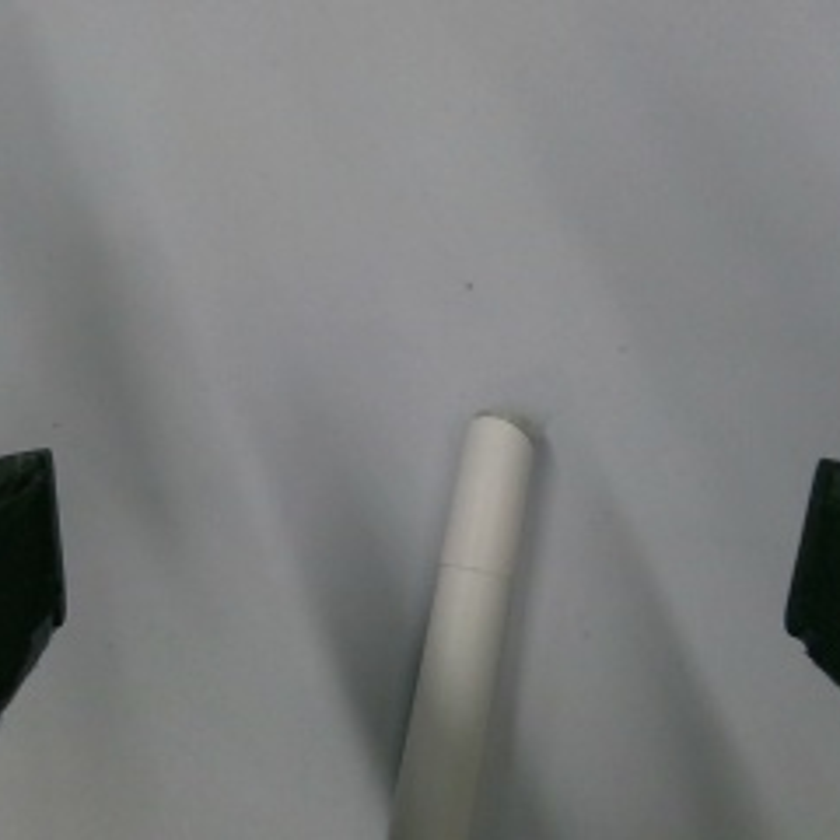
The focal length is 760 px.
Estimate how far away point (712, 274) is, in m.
0.144
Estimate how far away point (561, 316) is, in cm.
14.7
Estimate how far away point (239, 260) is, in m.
0.162
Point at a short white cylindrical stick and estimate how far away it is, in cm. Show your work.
Pixel: (463, 614)
Endpoints: (428, 623), (504, 637)
Span in the image = sqrt((504 - 428)**2 + (637 - 623)**2) = 77 px
Physical span ~ 1.3 cm
Depth = focal length * physical span / span in the image = 760 * 1.3 / 77 = 12.8 cm
